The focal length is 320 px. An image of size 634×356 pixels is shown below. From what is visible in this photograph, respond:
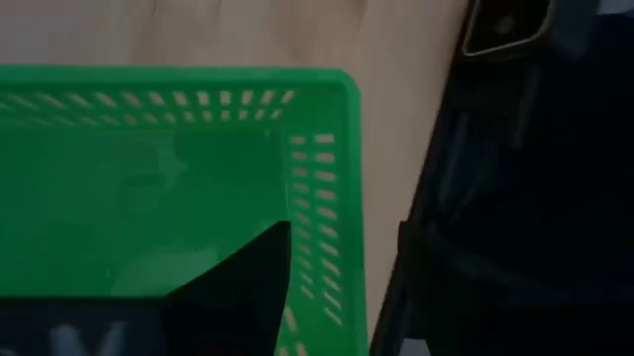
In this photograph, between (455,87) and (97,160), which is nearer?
(97,160)

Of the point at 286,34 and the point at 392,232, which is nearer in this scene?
the point at 286,34

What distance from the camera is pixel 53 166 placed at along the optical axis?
0.453ft

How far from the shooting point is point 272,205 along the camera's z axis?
167 mm

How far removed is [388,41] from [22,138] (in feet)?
0.581

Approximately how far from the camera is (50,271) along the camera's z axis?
5.61 inches

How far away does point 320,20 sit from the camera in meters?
0.161

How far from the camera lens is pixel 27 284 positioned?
0.141m

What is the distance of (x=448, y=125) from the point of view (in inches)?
7.33

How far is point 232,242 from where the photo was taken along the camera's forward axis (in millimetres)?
164

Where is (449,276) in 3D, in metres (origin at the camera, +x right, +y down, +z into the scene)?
(0.030, 0.022, 0.072)

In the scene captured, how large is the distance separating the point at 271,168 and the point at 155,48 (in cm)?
7.5

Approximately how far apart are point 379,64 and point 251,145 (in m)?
0.082

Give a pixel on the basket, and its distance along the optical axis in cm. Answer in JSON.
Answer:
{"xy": [149, 169], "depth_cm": 14.9}

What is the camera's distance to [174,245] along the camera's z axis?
0.156 m

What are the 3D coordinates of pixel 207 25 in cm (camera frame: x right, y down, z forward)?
(-5.1, -7.1, 14.5)

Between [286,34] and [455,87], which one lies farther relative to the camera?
[455,87]

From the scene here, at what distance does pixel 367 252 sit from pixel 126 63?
0.498 ft
